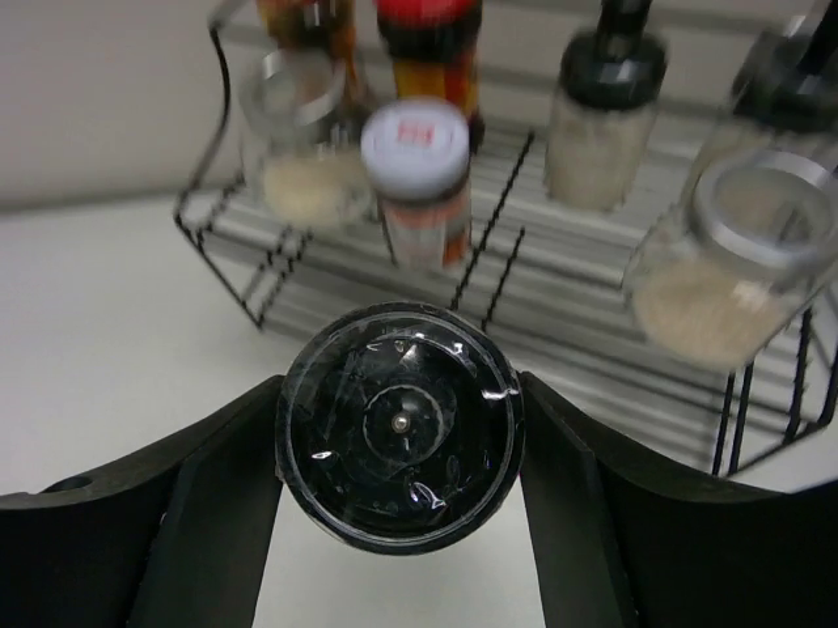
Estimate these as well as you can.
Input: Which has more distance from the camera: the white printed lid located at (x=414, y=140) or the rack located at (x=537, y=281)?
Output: The rack
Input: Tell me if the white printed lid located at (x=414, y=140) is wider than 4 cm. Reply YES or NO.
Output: YES
